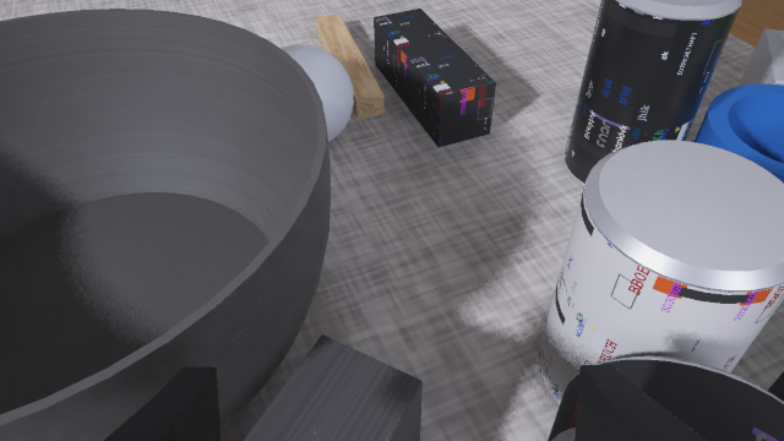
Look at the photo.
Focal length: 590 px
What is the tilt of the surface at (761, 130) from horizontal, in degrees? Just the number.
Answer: 90
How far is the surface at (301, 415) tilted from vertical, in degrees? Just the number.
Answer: 90
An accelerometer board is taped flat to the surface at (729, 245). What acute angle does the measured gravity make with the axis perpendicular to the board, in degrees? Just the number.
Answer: 0
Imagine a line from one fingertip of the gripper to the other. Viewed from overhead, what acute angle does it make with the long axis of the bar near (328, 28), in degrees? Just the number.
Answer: 74
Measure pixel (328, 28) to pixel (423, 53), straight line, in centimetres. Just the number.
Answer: 11.9
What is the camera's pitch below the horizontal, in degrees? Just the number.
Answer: 44
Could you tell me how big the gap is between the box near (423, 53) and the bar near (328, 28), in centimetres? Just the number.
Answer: 1.3
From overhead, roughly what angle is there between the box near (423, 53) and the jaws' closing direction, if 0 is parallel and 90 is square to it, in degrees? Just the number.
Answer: 69
